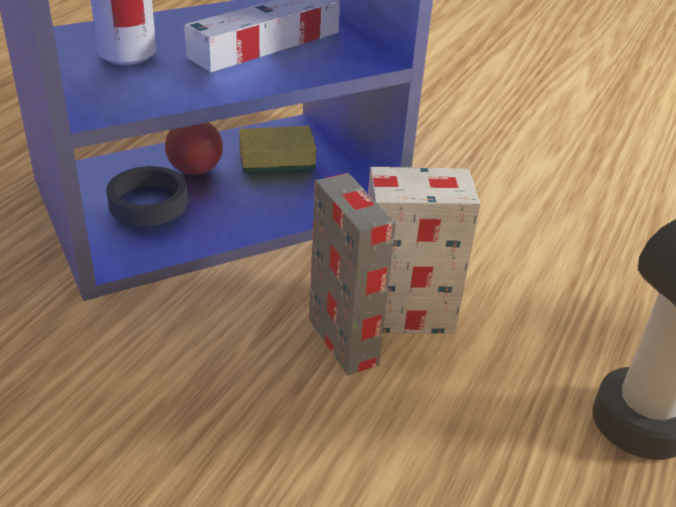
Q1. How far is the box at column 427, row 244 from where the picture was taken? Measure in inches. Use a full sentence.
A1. The box at column 427, row 244 appears at a camera distance of 29.9 in.

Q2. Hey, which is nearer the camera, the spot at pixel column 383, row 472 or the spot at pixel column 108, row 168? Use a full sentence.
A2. Comparing the spot at pixel column 383, row 472 with the spot at pixel column 108, row 168, the nearer to the camera is the spot at pixel column 383, row 472.

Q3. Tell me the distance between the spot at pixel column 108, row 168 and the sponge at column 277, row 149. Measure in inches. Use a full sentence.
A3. From the spot at pixel column 108, row 168 to the sponge at column 277, row 149 it is 8.6 in.

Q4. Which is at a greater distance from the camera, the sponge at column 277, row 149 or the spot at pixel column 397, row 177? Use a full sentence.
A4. Between the spot at pixel column 397, row 177 and the sponge at column 277, row 149, the one that lies farther from the camera is the sponge at column 277, row 149.

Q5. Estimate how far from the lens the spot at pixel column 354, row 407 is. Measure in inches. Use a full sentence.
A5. The photo places the spot at pixel column 354, row 407 at a depth of 29.3 in.

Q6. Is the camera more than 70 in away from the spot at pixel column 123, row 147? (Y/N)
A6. N

